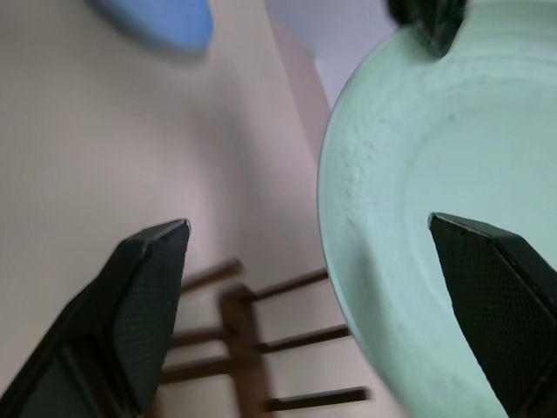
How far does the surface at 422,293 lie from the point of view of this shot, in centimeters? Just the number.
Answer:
14
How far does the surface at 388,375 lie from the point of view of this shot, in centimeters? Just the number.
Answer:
11
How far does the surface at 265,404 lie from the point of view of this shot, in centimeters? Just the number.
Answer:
24
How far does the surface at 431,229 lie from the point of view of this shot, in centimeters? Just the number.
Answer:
10
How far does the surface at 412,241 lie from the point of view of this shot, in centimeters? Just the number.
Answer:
15
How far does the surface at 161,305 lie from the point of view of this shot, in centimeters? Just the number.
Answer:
8
